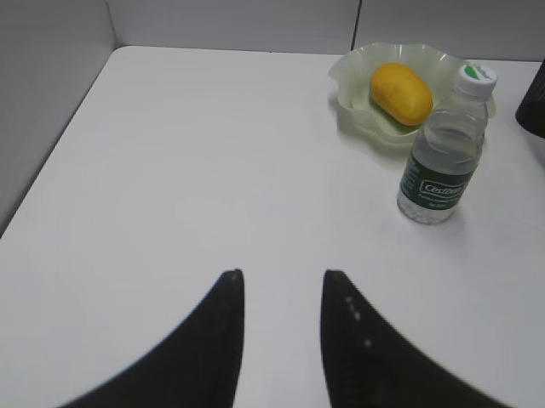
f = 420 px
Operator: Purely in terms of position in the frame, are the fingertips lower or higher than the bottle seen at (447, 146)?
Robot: Lower
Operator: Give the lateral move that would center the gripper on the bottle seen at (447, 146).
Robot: Right 15 centimeters
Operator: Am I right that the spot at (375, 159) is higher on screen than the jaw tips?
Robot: Yes
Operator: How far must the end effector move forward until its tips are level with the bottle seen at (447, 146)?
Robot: 27 centimeters
